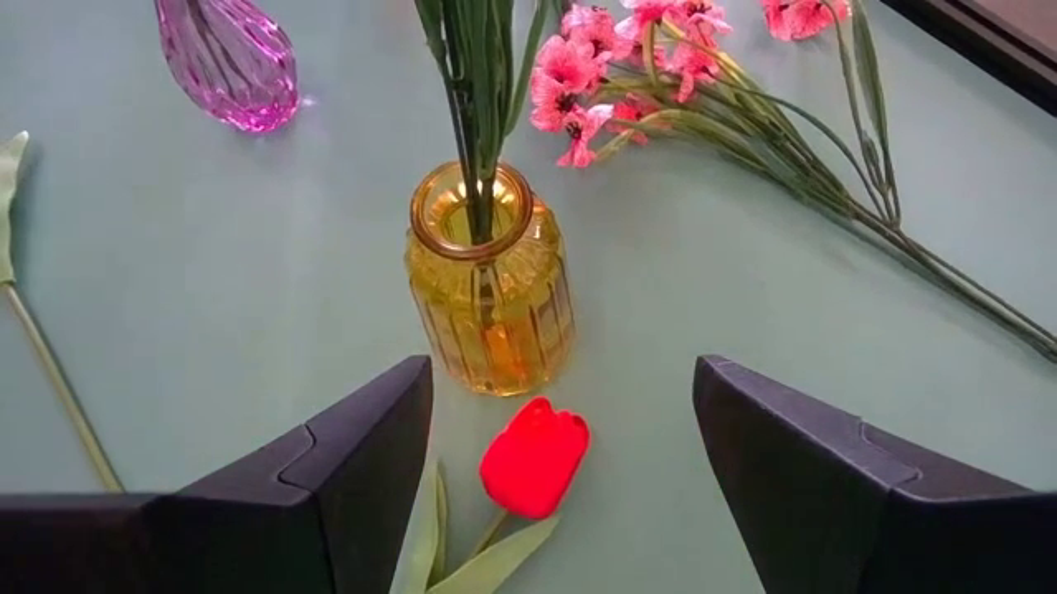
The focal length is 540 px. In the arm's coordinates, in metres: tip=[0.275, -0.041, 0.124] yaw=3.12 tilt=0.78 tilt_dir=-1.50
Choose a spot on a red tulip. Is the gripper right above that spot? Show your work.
Red tulip: at (532, 457)
Spot straight below the gripper: (577, 456)
Error right in the picture: about -0.019 m
Error up in the picture: about 0.000 m
Picture right, in the arm's axes = (cos(yaw), sin(yaw)) = (cos(3.12), sin(3.12)) = (-1.000, 0.022)
Picture up, in the arm's axes = (-sin(yaw), cos(yaw)) = (-0.022, -1.000)
Move = error right * picture right + error up * picture up = -0.019 * (-1.000, 0.022) + 0.000 * (-0.022, -1.000) = (0.019, 0.000) m
New position = tip + move = (0.275, -0.041) + (0.019, 0.000) = (0.294, -0.041) m
Length of the move = sqrt(0.019^2 + 0.000^2) = 0.019 m
Lined up (within 0.02 m)? 0.019 < 0.02, so yes
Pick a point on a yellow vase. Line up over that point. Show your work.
Yellow vase: at (491, 297)
Spot straight below the gripper: (577, 456)
Error right in the picture: about -0.027 m
Error up in the picture: about 0.042 m
Picture right, in the arm's axes = (cos(yaw), sin(yaw)) = (cos(3.12), sin(3.12)) = (-1.000, 0.022)
Picture up, in the arm's axes = (-sin(yaw), cos(yaw)) = (-0.022, -1.000)
Move = error right * picture right + error up * picture up = -0.027 * (-1.000, 0.022) + 0.042 * (-0.022, -1.000) = (0.026, -0.043) m
New position = tip + move = (0.275, -0.041) + (0.026, -0.043) = (0.301, -0.084) m
Length of the move = sqrt(0.026^2 + (-0.043)^2) = 0.050 m
Lined up already (within 0.02 m)? 0.050 >= 0.02, so no
